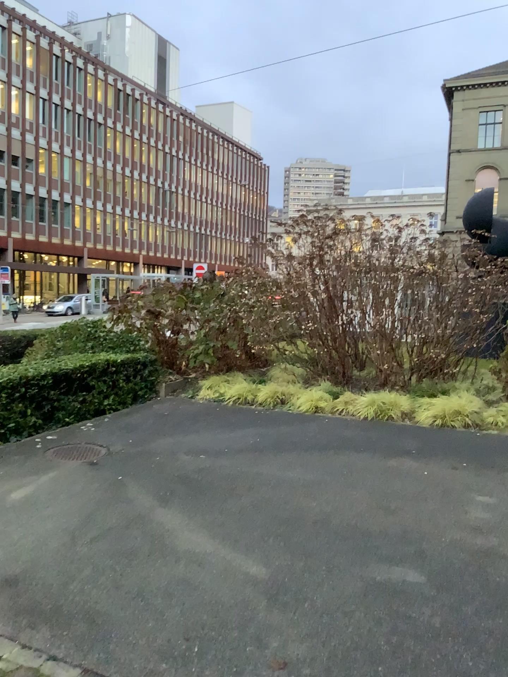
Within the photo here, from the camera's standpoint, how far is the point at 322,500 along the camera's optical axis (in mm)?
4496

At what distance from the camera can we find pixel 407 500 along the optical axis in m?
4.50

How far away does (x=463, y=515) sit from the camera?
4199mm

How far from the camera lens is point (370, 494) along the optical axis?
15.1ft

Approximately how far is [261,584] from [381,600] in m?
0.65

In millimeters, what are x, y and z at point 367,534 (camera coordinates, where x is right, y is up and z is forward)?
(786, -1391, 3852)

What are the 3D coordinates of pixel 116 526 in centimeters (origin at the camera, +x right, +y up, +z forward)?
(-96, -137, 394)

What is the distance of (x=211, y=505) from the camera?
438cm

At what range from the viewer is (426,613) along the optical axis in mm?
2889

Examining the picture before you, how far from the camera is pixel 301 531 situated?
3.89 metres

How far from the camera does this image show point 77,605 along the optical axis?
2.90m

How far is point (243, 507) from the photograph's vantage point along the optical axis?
4.33m

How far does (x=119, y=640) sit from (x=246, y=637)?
0.59 meters

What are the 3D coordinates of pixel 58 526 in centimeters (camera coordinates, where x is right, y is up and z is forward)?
(-136, -137, 394)
